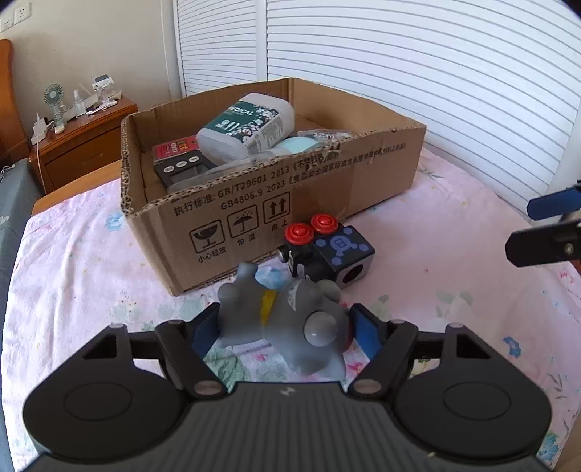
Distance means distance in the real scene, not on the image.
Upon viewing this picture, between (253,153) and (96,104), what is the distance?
1.154 m

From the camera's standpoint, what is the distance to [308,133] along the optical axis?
0.953ft

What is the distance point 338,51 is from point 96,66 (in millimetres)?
1159

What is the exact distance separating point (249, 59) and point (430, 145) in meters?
0.624

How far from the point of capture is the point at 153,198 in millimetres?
224

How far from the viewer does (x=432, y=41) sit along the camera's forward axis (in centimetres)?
32.2

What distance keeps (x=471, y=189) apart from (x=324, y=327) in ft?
0.886

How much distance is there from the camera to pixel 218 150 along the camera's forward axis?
0.236 m

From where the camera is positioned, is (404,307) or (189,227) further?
(404,307)

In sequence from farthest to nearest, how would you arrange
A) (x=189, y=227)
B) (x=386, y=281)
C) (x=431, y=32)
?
(x=431, y=32), (x=386, y=281), (x=189, y=227)

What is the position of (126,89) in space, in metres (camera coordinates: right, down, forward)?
(-0.812, -0.783, 1.027)

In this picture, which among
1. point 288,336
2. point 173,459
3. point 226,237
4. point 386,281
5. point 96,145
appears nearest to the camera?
point 173,459

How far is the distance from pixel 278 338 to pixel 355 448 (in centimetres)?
8.5

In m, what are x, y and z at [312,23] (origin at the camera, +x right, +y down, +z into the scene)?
(0.060, -0.513, 0.472)

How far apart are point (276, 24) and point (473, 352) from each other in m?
0.783

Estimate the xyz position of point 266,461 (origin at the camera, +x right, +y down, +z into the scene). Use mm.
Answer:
(-4, 39, 37)

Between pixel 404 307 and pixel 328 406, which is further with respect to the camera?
pixel 404 307

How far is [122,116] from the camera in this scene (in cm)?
79.4

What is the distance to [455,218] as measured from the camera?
23.4cm

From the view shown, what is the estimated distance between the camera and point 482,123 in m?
0.342

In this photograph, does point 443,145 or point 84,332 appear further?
point 443,145

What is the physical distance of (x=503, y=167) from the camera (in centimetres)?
34.8

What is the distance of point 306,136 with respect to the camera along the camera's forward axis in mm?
283
